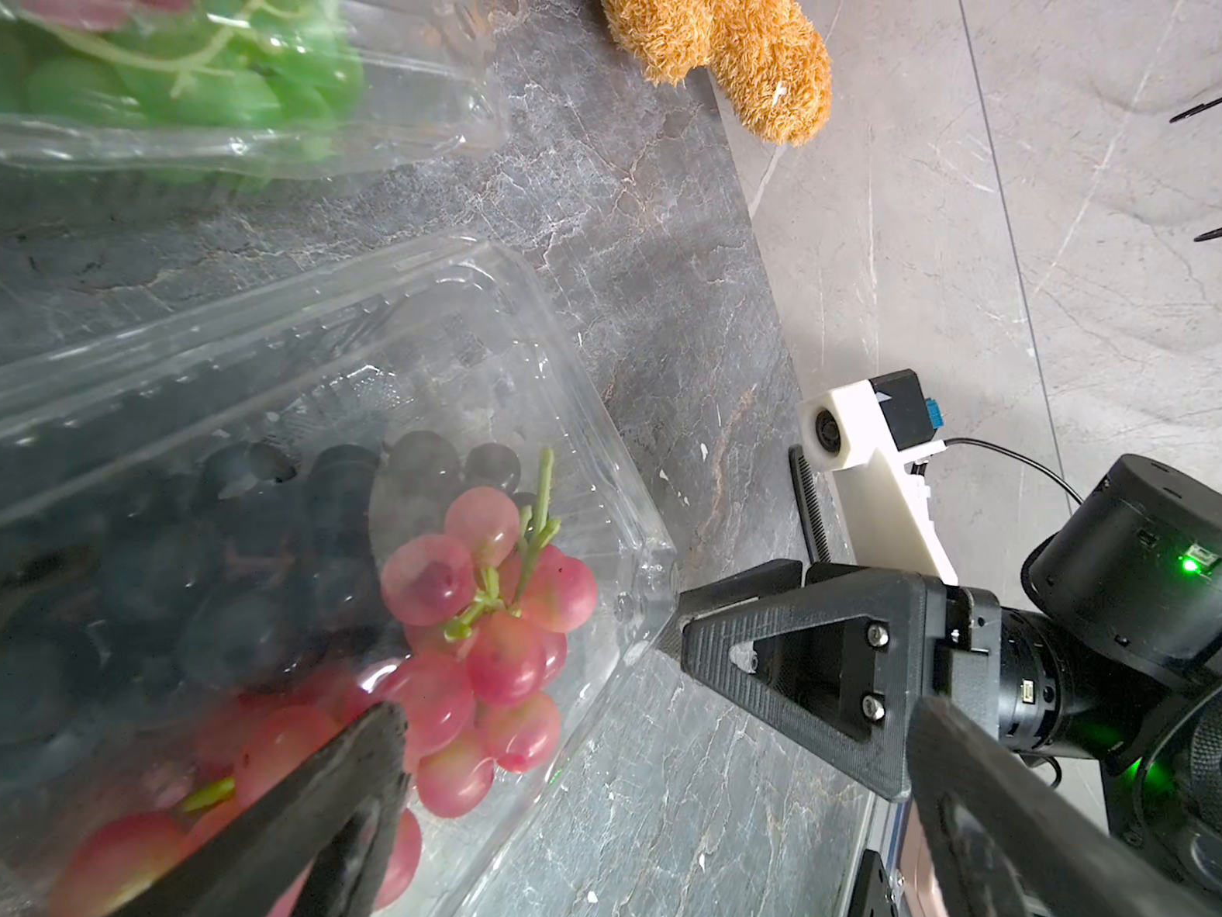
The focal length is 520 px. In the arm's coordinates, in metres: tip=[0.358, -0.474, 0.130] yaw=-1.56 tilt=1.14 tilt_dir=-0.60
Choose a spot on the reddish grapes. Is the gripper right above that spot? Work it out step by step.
Reddish grapes: at (479, 646)
Spot straight below the gripper: (465, 718)
Offset right in the picture ≈ 0.001 m
Offset up in the picture ≈ 0.017 m
Picture right, in the arm's axes = (cos(yaw), sin(yaw)) = (cos(-1.56), sin(-1.56)) = (0.011, -1.000)
Picture up, in the arm's axes = (-sin(yaw), cos(yaw)) = (1.000, 0.011)
Move = offset right × picture right + offset up × picture up = 0.001 × (0.011, -1.000) + 0.017 × (1.000, 0.011) = (0.017, -0.001) m
Target = tip + move = (0.358, -0.474) + (0.017, -0.001) = (0.375, -0.475) m
Length of the move = √(0.017² + (-0.001)²) = 0.017 m
Lined up (within 0.02 m)? 0.017 < 0.02, so yes
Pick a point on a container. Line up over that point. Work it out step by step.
Container: at (479, 338)
Spot straight below the gripper: (465, 718)
Offset right in the picture ≈ 0.012 m
Offset up in the picture ≈ 0.128 m
Picture right, in the arm's axes = (cos(yaw), sin(yaw)) = (cos(-1.56), sin(-1.56)) = (0.011, -1.000)
Picture up, in the arm's axes = (-sin(yaw), cos(yaw)) = (1.000, 0.011)
Move = offset right × picture right + offset up × picture up = 0.012 × (0.011, -1.000) + 0.128 × (1.000, 0.011) = (0.128, -0.011) m
Target = tip + move = (0.358, -0.474) + (0.128, -0.011) = (0.486, -0.485) m
Length of the move = √(0.128² + (-0.011)²) = 0.128 m
Lined up before the move (within 0.02 m)? 0.128 ≥ 0.02, so no
